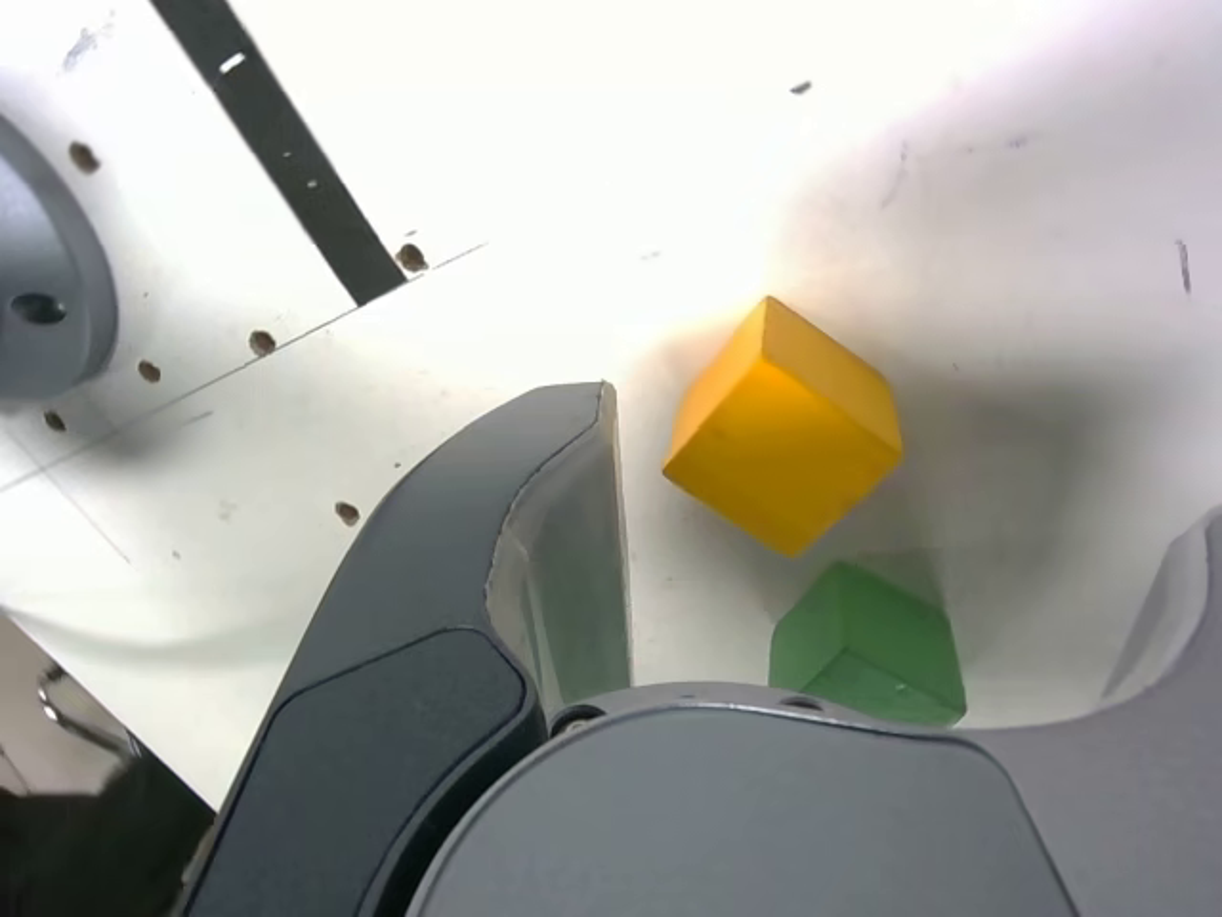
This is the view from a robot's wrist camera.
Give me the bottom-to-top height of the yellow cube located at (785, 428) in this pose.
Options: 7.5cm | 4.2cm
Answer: 4.2cm
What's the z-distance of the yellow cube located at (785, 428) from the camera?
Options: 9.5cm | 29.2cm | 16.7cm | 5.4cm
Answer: 16.7cm
